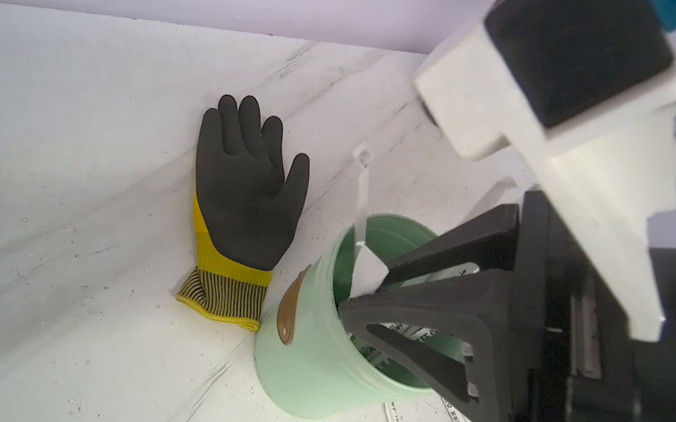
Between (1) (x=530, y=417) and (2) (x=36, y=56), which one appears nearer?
(1) (x=530, y=417)

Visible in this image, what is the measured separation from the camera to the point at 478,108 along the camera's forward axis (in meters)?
0.096

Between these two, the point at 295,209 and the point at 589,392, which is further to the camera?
the point at 295,209

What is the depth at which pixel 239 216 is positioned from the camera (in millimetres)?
351

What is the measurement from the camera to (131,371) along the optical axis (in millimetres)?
265

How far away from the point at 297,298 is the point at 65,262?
19.6cm

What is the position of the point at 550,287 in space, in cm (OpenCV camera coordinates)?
(7.0, 2.4, 13.0)

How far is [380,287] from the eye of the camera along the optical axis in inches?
7.20

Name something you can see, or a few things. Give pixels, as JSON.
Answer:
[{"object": "leaning straw", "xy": [361, 182]}]

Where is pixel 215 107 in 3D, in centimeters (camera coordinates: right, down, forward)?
(-14.1, -10.9, 42.4)

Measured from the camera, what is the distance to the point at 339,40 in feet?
2.014

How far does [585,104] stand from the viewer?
0.088 metres

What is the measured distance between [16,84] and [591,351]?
0.453m

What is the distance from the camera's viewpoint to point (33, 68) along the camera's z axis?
0.344 metres

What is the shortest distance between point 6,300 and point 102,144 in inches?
5.96

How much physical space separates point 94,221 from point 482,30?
32.7cm

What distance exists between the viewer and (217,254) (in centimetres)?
32.5

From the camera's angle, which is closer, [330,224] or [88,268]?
[88,268]
